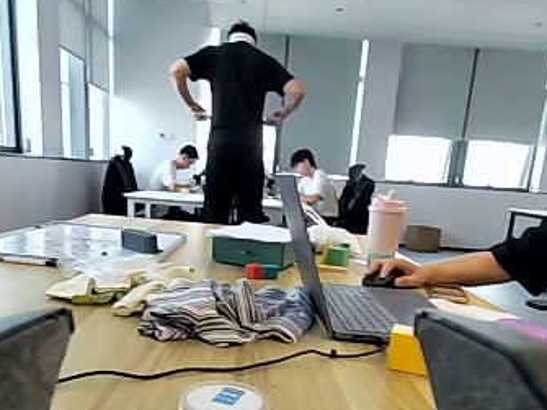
distance camera pixel x=466, y=304
A. 21.2 inches
B. 39.7 inches
-> B
how far is pixel x=466, y=304 from pixel x=319, y=373 in real life
A. 21.2 inches
B. 37.2 inches
-> A
What's farther from the viewpoint: pixel x=239, y=397 or pixel x=319, y=373?
A. pixel x=239, y=397
B. pixel x=319, y=373
-> B
Estimate how far from the lens pixel x=69, y=317 is.
A. 3.5 inches
B. 7.2 inches
-> A
I'd like the distance from the camera to pixel x=22, y=352.
A. 1.6 inches
B. 2.8 inches
-> B
Checking: how far is pixel x=239, y=397 from pixel x=453, y=304?
A. 36.5 inches
B. 25.2 inches
-> B
